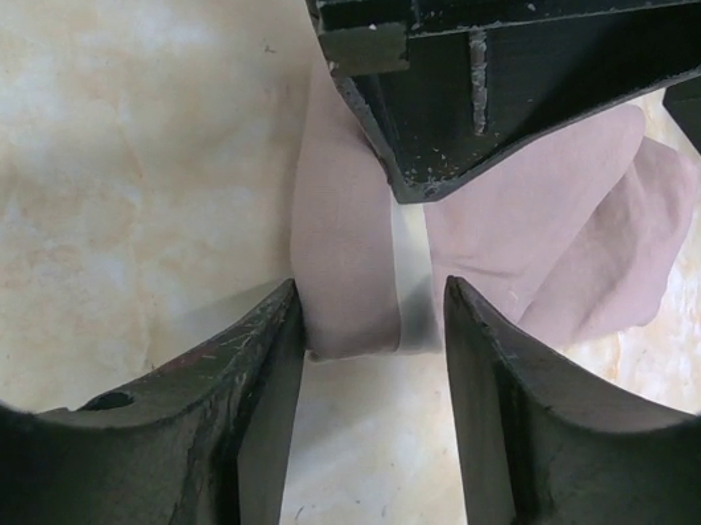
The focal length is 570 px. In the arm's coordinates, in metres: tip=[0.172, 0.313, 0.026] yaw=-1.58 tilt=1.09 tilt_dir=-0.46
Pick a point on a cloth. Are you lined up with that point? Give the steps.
Cloth: pixel (562, 230)
Going straight down, the gripper lands at: (374, 290)
Gap right in the picture ≈ 0.085 m
Gap up in the picture ≈ 0.017 m
Picture right, in the arm's axes = (cos(yaw), sin(yaw)) = (cos(-1.58), sin(-1.58)) = (-0.009, -1.000)
Picture up, in the arm's axes = (-sin(yaw), cos(yaw)) = (1.000, -0.009)
Move = gap right · picture right + gap up · picture up = 0.085 · (-0.009, -1.000) + 0.017 · (1.000, -0.009) = (0.016, -0.085) m
New position = tip + move = (0.172, 0.313) + (0.016, -0.085) = (0.188, 0.228) m
Distance to move = √(0.016² + (-0.085)²) = 0.086 m
Lined up (within 0.02 m)? 0.086 ≥ 0.02, so no
